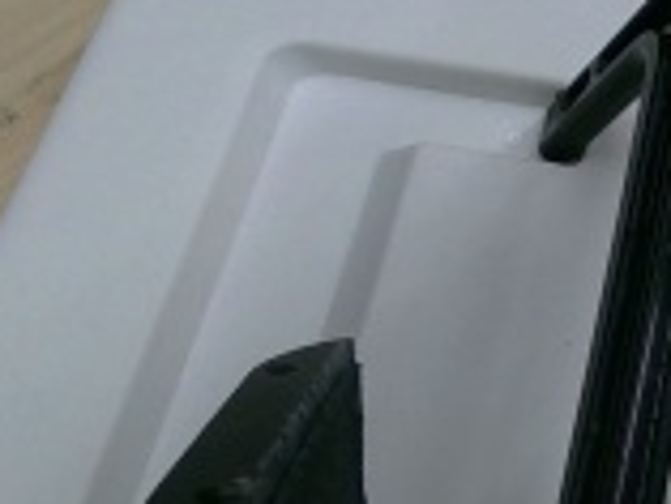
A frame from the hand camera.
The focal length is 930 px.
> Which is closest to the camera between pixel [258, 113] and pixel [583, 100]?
Pixel [583, 100]
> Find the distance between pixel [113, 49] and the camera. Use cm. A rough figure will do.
19 centimeters
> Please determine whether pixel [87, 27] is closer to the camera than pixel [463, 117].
No
